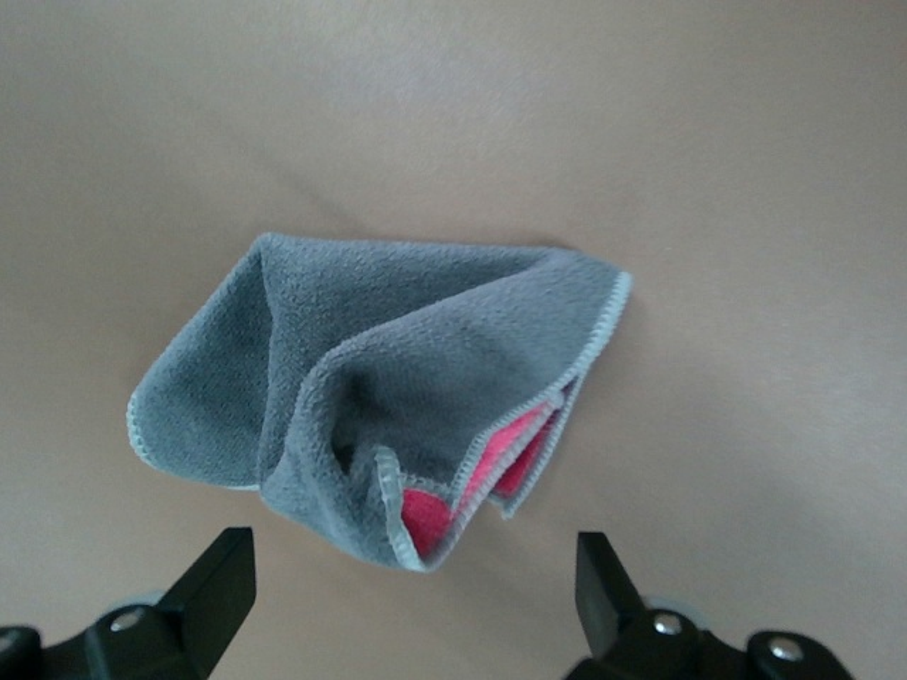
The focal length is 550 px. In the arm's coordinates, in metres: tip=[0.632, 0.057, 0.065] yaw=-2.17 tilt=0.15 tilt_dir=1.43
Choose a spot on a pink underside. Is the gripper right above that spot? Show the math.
Pink underside: pixel (427, 513)
Where the gripper would land: (441, 484)
Offset right in the image: about -0.004 m
Offset up in the image: about -0.010 m
Image right, in the arm's axes = (cos(yaw), sin(yaw)) = (cos(-2.17), sin(-2.17)) = (-0.564, -0.826)
Image up, in the arm's axes = (-sin(yaw), cos(yaw)) = (0.826, -0.564)
Move = offset right * image right + offset up * image up = -0.004 * (-0.564, -0.826) + (-0.010) * (0.826, -0.564) = (-0.006, 0.009) m
Target = tip + move = (0.632, 0.057) + (-0.006, 0.009) = (0.626, 0.066) m
Length of the move = sqrt((-0.006)^2 + 0.009^2) = 0.011 m
Lined up (within 0.02 m)? 0.011 < 0.02, so yes
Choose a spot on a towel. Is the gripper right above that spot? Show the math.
Towel: pixel (383, 386)
Where the gripper would land: (441, 484)
Offset right in the image: about -0.013 m
Offset up in the image: about 0.044 m
Image right, in the arm's axes = (cos(yaw), sin(yaw)) = (cos(-2.17), sin(-2.17)) = (-0.564, -0.826)
Image up, in the arm's axes = (-sin(yaw), cos(yaw)) = (0.826, -0.564)
Move = offset right * image right + offset up * image up = -0.013 * (-0.564, -0.826) + 0.044 * (0.826, -0.564) = (0.044, -0.014) m
Target = tip + move = (0.632, 0.057) + (0.044, -0.014) = (0.676, 0.043) m
Length of the move = sqrt(0.044^2 + (-0.014)^2) = 0.046 m
Lined up (within 0.02 m)? 0.046 >= 0.02, so no
